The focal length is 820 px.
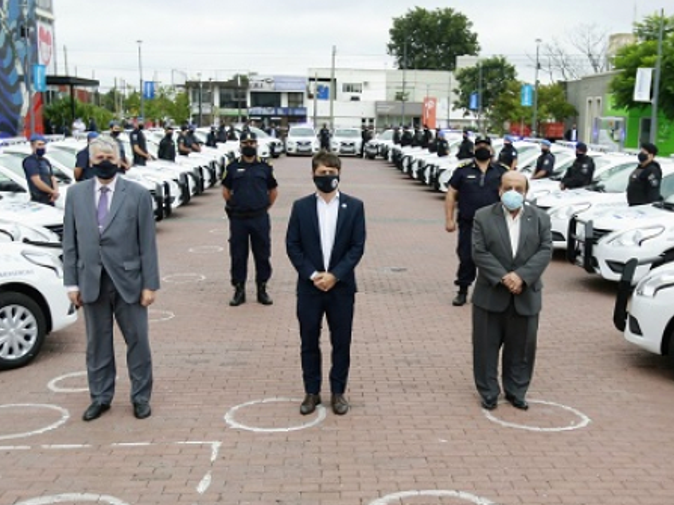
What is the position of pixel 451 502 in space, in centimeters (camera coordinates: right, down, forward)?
(66, 145, 474)

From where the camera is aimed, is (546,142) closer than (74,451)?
No

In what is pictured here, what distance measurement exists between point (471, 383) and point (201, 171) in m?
17.6

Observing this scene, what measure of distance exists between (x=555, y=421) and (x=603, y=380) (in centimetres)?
124

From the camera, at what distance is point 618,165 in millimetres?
15052

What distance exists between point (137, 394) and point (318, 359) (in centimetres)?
136

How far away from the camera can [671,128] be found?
36931 mm

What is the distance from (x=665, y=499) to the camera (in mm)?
4838

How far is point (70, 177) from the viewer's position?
15.2 metres

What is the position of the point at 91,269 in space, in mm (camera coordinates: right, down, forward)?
(-1738, 118, 5756)

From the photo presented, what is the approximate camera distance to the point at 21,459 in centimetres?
527

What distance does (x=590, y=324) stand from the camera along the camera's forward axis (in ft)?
30.1

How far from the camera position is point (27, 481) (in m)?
4.94

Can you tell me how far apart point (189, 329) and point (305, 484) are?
403cm

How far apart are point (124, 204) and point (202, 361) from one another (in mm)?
2201

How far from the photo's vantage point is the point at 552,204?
13.8m

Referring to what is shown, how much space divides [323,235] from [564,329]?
3.96 metres

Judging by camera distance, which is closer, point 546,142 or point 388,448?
point 388,448

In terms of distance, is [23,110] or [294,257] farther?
[23,110]

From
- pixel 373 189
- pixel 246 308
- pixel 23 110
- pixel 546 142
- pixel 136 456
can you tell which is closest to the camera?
pixel 136 456

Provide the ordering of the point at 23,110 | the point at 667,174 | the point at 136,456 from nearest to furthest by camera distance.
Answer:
the point at 136,456
the point at 667,174
the point at 23,110

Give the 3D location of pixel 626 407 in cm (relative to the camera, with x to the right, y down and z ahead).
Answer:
(227, 122, 645)

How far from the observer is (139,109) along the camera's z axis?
76582mm
